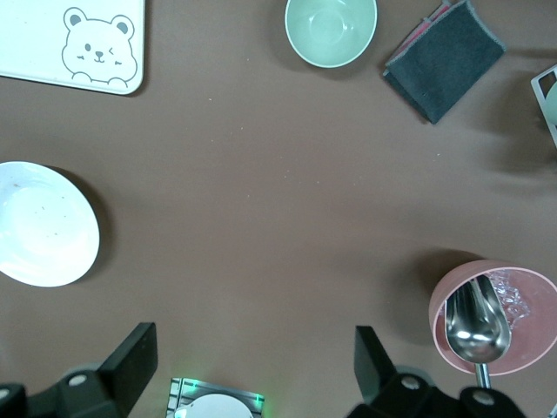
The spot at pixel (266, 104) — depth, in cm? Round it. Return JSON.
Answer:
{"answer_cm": 52}
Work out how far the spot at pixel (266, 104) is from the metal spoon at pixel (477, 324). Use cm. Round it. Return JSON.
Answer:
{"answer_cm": 50}
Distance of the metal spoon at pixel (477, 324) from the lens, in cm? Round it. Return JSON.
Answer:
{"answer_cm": 55}
